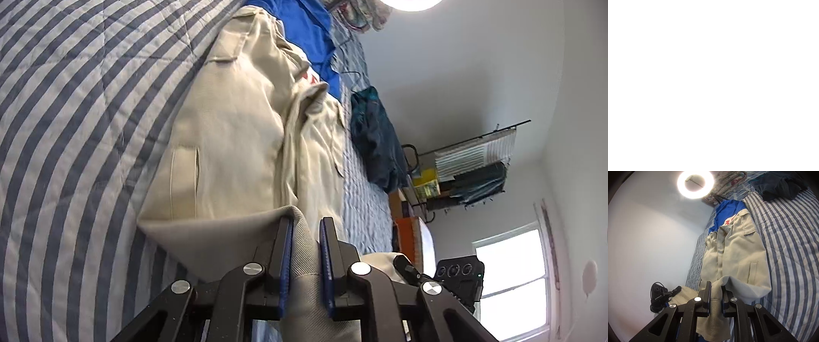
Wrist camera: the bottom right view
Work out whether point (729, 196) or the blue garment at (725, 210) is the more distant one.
point (729, 196)

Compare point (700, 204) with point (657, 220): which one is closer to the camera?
point (657, 220)

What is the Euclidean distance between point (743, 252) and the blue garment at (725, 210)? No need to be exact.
around 386 mm

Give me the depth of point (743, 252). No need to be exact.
around 237 mm

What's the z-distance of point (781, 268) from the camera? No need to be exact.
around 133 mm

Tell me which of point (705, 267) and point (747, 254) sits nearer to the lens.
point (747, 254)

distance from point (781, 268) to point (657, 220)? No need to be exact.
around 880 mm

